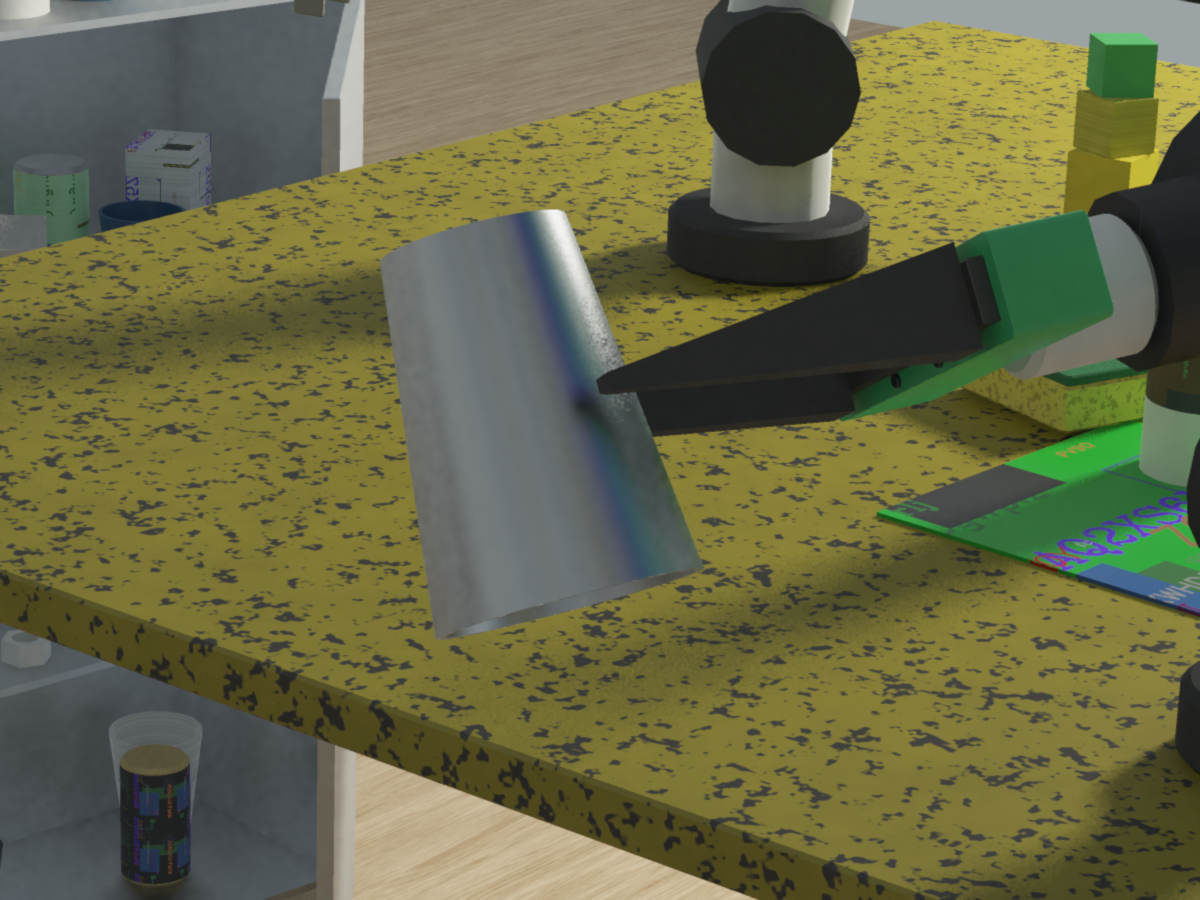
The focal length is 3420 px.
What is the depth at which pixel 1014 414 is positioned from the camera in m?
1.90

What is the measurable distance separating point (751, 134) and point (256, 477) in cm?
48.7

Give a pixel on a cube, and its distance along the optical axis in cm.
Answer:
(1115, 125), 217.8 cm

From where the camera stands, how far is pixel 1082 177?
2.20m

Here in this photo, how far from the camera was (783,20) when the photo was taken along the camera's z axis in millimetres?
2082

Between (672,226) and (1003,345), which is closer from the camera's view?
(1003,345)

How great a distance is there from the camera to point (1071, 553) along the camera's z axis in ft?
5.52

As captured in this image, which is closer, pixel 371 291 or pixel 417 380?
pixel 417 380

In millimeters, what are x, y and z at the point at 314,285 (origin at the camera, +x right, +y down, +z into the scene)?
(-175, -101, 2097)

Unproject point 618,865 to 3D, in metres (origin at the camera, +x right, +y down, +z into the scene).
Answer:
(0.018, 0.405, 3.333)

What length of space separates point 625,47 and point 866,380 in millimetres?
5922

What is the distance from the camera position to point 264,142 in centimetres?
313.4

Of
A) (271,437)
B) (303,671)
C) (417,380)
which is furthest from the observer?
(271,437)

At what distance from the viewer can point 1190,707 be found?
1.43 meters

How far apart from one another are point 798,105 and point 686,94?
542mm

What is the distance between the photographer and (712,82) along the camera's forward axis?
2094 millimetres

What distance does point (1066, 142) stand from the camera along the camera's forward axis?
2524 millimetres

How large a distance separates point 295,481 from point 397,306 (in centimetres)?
74.5
